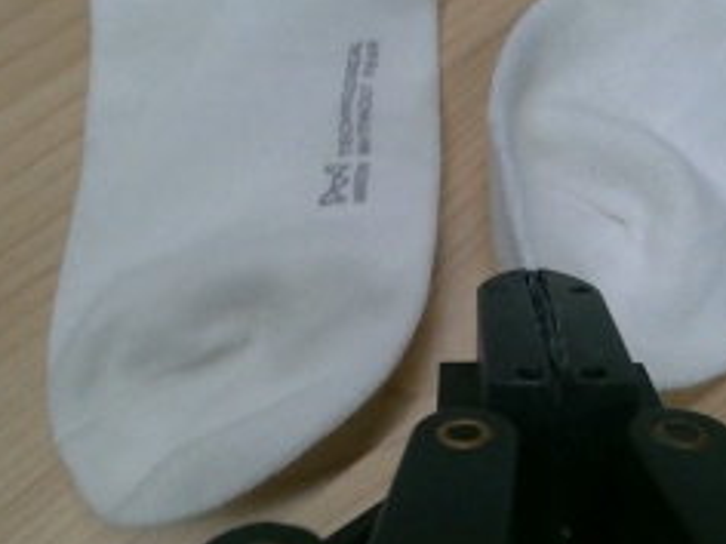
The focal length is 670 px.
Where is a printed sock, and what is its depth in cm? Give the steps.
Location: (250, 262)
Endpoints: (76, 215), (433, 228)
Size in the image = sqrt((433 - 76)^2 + (228 - 215)^2) = 357 px
Real size ≈ 7.9 cm
Depth = focal length * real size / size in the image = 670 * 7.9 / 357 = 14.8 cm
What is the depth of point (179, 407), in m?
0.130
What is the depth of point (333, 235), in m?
0.139
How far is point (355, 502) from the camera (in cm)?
12.9
